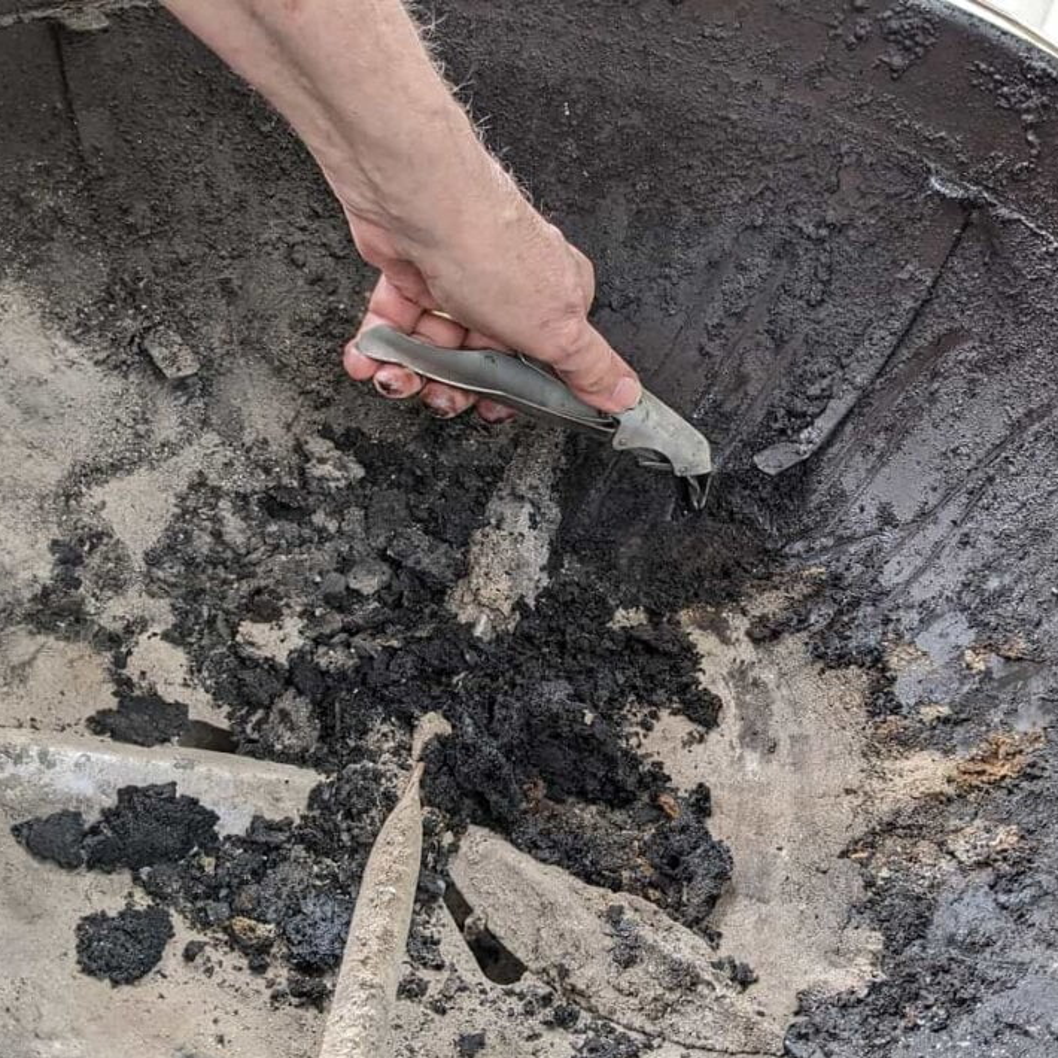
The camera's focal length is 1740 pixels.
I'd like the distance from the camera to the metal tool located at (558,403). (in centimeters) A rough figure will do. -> 73
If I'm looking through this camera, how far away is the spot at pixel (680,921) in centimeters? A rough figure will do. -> 67
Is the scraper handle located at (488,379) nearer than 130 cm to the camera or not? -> yes
